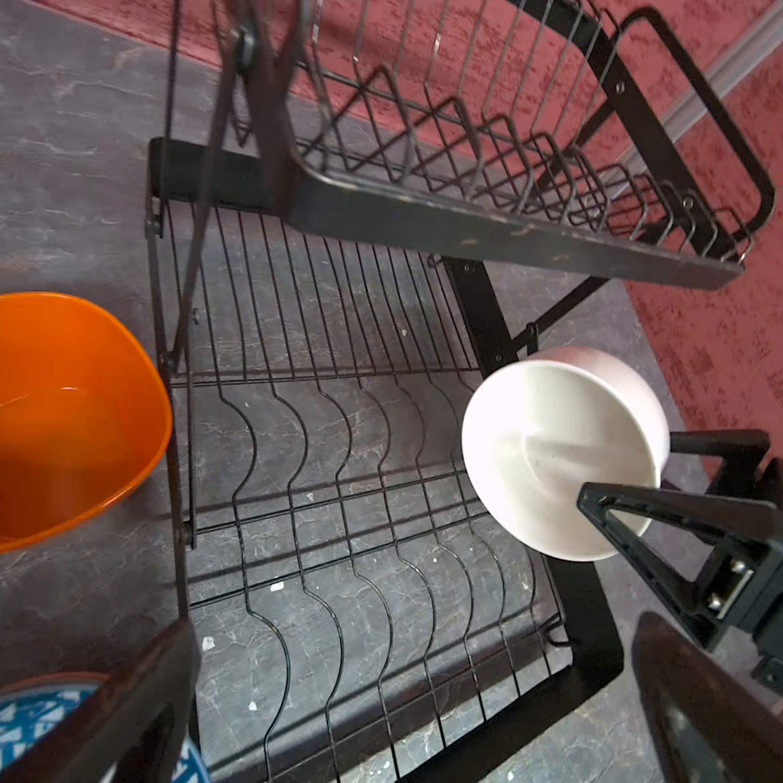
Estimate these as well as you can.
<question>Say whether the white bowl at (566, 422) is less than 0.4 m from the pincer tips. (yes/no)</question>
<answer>Yes.</answer>
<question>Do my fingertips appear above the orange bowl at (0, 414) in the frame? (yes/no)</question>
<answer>No.</answer>
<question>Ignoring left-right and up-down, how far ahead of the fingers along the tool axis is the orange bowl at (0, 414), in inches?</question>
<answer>6.2 in.</answer>
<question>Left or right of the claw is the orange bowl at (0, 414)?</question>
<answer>Left.</answer>
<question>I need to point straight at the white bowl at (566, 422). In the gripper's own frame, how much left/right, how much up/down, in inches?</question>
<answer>Right 3.4 in, then down 1.7 in.</answer>
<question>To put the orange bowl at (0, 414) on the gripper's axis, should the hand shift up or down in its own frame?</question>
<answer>Down.</answer>
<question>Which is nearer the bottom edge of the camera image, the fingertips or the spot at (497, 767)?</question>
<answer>The spot at (497, 767).</answer>
